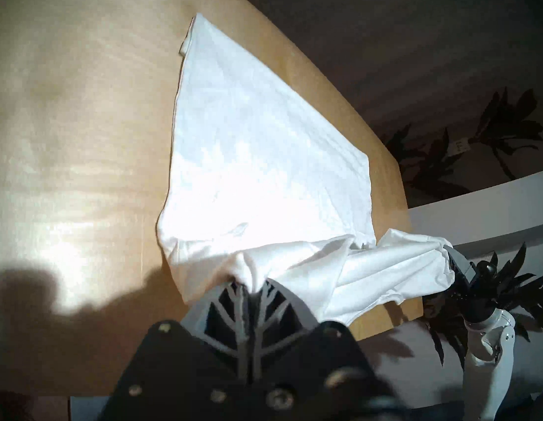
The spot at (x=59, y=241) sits 13 cm from the camera.
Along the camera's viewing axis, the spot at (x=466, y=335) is 96 cm out.
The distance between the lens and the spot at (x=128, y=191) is 18 cm.
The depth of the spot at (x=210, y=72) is 28 cm.
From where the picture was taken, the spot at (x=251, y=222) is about 27 cm away.
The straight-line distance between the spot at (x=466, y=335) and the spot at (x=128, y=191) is 141 cm.
